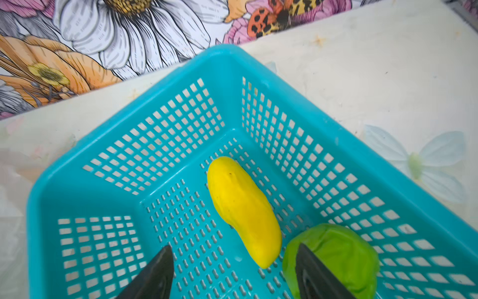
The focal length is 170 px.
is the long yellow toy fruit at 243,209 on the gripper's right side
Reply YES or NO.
YES
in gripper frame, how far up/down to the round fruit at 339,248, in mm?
Down: 35 millimetres
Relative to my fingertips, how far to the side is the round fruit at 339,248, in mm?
Right: 87 millimetres
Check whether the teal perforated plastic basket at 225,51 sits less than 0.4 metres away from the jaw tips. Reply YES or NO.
YES
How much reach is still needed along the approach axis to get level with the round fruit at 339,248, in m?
About 0.028 metres
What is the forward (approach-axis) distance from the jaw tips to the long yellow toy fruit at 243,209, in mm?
About 67 millimetres
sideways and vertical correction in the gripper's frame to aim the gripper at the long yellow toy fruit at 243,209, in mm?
Right: 11 millimetres, down: 31 millimetres
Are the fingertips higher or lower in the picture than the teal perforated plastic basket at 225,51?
Lower
